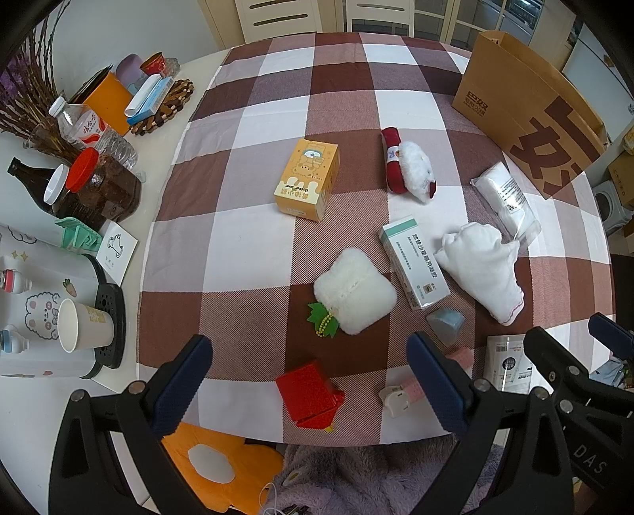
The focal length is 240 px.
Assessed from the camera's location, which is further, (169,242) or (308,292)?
(169,242)

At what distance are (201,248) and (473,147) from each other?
413 millimetres

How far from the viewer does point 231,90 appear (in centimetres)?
35.6

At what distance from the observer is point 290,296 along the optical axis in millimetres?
257

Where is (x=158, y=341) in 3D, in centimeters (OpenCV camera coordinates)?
(-19.8, 9.9, 26.0)

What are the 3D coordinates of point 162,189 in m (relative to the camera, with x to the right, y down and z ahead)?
(-0.230, -0.118, 0.315)

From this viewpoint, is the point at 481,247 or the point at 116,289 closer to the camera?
the point at 481,247

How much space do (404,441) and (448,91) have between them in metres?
0.545

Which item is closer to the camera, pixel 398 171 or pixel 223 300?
pixel 398 171

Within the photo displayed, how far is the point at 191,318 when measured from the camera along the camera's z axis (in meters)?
0.263

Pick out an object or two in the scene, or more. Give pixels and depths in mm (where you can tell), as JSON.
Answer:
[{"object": "orange flower cushion", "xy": [222, 464]}, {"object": "red box", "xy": [309, 394], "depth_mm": 183}, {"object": "yellow carton", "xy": [307, 178], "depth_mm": 236}, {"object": "paper cup", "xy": [83, 331]}, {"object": "red-lidded jar", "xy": [99, 186]}, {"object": "brown paper bag", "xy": [526, 115]}]

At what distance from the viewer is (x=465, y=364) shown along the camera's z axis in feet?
0.648

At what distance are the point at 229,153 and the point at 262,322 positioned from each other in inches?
9.42

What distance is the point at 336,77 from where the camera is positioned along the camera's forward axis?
0.333 meters

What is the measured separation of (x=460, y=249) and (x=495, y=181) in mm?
119

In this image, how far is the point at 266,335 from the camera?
25.0cm

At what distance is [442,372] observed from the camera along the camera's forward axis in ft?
0.249

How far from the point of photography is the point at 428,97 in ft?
1.005
